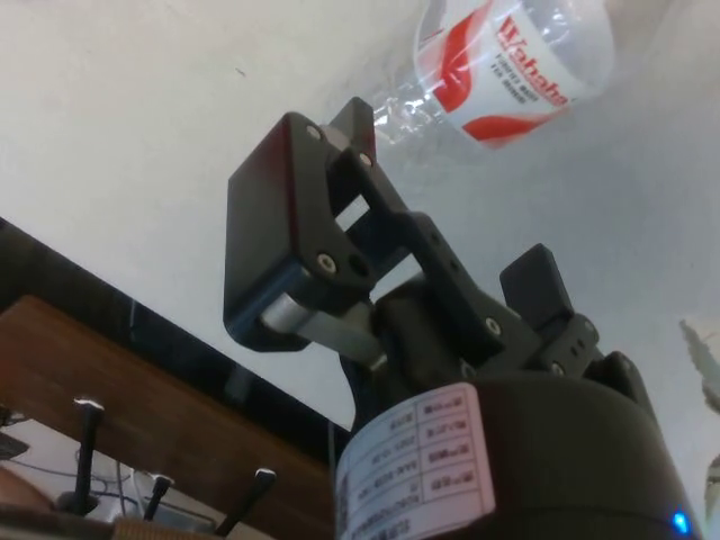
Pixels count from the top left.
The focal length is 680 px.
Query: Assess if point column 61, row 422 is at a larger distance from the camera than point column 474, row 170. (yes/no)
Result: Yes
Query: Kindly provide the distance between point column 92, row 250 and point column 91, row 145. Roughly is fine.
Result: 125mm
Query: Is point column 91, row 145 nearer than 900mm to the camera or not? (yes/no)
Result: Yes
Query: Does the gap between the lens and point column 88, row 408 exceed 2000mm? (yes/no)
Result: No
Query: From where the camera sits, does point column 33, row 469 lie nearer than point column 142, row 230? (yes/no)
Result: No
Query: Estimate, in the real 3D scene, the distance from point column 88, row 408 to point column 142, row 230. Roughly is fine.
Result: 522mm
Query: Depth reading at point column 92, row 250? Roughly is fine.
Result: 536mm
